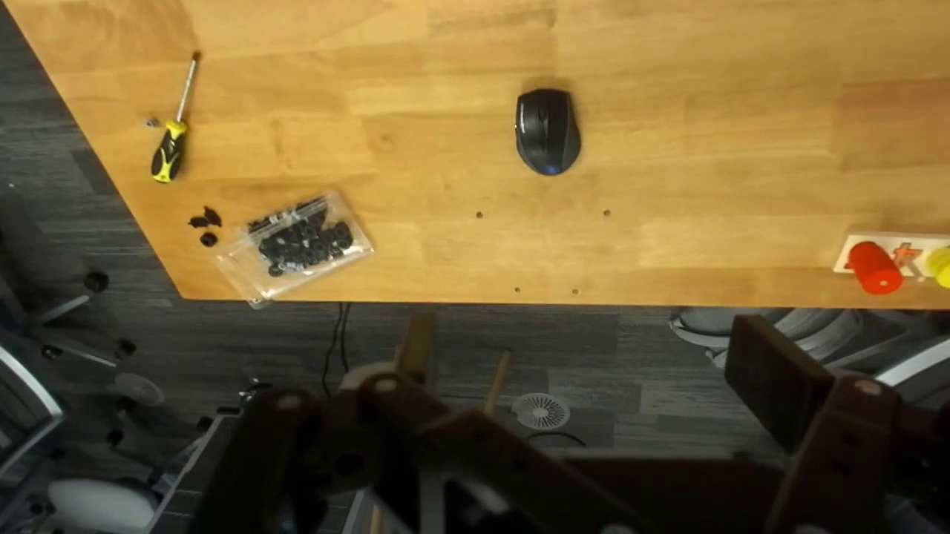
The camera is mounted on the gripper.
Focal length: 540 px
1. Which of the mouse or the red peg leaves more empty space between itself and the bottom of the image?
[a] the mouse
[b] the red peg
[a]
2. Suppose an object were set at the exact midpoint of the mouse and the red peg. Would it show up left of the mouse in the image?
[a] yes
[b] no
[b]
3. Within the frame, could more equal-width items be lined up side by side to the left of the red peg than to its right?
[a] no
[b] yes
[b]
